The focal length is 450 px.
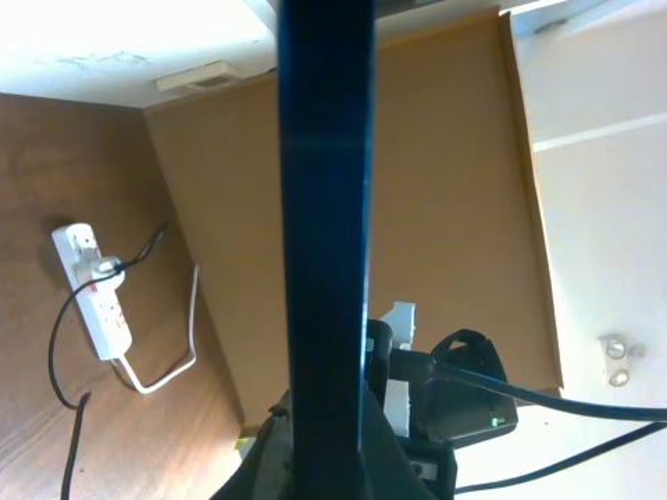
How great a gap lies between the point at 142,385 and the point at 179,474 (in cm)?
18.7

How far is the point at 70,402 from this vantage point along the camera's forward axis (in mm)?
603

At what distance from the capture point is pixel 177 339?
91.8cm

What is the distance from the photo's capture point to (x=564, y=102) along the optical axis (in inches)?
78.92

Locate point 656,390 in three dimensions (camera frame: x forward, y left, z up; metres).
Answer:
(2.728, -2.002, -0.874)

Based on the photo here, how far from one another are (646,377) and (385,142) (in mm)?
2737

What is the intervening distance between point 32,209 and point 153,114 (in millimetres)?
453

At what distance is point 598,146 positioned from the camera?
7.743ft

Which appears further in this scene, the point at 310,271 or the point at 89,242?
the point at 89,242

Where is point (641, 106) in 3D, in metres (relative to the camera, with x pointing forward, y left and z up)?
(1.980, -1.381, 0.646)

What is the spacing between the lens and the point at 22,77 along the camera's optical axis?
0.560m

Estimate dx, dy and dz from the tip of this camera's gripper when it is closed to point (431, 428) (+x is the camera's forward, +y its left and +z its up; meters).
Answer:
(0.181, -0.059, -0.076)

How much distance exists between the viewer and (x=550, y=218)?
2482 millimetres

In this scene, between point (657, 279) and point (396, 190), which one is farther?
point (657, 279)

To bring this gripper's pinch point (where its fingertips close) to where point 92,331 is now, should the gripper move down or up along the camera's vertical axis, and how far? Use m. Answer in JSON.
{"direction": "down", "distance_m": 0.086}

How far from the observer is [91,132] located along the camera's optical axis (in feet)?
2.585

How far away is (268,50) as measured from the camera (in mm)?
721

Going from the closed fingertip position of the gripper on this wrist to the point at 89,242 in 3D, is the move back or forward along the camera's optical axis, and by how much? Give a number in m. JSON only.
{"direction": "forward", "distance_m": 0.583}

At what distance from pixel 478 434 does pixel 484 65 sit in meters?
0.805

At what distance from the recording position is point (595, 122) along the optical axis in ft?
6.613

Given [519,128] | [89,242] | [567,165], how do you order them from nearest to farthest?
[89,242] → [519,128] → [567,165]

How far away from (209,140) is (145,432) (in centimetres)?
60.1

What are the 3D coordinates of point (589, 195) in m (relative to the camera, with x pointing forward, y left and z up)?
(2.434, -1.405, 0.301)

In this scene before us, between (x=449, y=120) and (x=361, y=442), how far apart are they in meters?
0.926

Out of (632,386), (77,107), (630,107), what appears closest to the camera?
(77,107)

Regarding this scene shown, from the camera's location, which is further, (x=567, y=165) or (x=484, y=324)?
(x=567, y=165)

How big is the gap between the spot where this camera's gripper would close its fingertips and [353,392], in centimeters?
3.7
